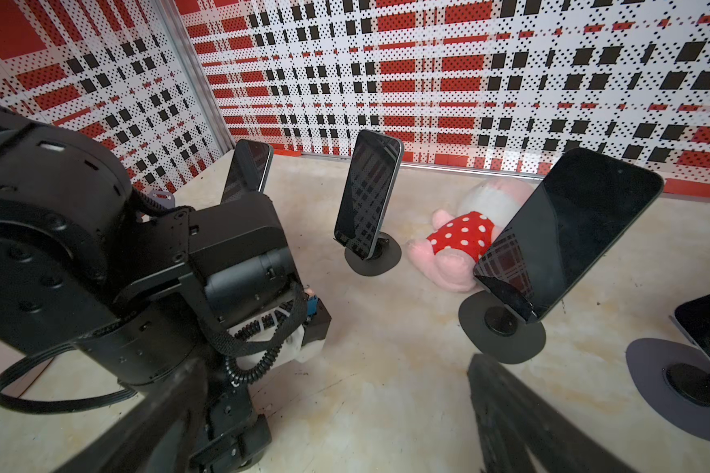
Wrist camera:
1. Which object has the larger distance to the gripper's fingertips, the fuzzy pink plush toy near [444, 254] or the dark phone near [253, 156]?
The dark phone.
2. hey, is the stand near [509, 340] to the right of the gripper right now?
Yes.
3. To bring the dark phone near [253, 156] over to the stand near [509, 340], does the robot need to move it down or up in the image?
Down.
